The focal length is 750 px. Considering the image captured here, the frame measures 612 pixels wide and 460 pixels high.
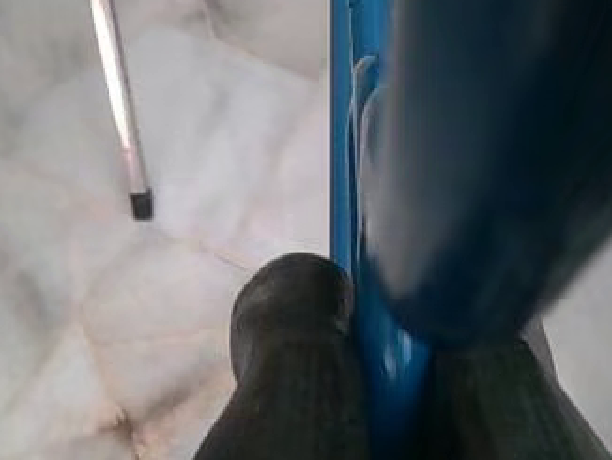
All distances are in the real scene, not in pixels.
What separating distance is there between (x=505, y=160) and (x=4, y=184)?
0.952 metres

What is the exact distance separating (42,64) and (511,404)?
105.8cm

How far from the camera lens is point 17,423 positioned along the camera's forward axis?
80.2cm

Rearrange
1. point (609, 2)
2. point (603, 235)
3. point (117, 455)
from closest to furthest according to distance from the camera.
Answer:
point (609, 2)
point (603, 235)
point (117, 455)

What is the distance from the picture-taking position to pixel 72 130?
0.976 metres

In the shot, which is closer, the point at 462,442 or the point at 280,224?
the point at 462,442

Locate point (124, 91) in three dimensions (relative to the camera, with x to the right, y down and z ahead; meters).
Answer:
(-0.202, -0.153, 0.848)

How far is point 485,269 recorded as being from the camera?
7.9 centimetres

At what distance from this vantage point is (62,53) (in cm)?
103.9

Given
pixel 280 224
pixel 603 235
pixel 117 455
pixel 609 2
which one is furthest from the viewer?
pixel 280 224

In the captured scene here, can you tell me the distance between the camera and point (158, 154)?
37.74 inches

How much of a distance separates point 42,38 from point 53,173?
227 millimetres

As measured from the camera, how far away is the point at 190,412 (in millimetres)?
803

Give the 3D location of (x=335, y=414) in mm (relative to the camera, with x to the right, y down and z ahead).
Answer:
(3, 17, 67)

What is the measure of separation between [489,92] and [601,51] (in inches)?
0.45

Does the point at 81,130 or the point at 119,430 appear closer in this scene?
the point at 119,430

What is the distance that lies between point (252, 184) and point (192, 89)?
172mm

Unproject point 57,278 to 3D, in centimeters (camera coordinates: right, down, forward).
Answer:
(-29.1, 5.8, 87.9)

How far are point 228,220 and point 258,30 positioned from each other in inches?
11.98

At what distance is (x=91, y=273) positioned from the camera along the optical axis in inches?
34.69

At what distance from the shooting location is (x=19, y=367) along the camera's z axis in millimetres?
831

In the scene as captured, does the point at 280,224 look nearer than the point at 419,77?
No

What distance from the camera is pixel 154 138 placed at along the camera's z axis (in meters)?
0.971
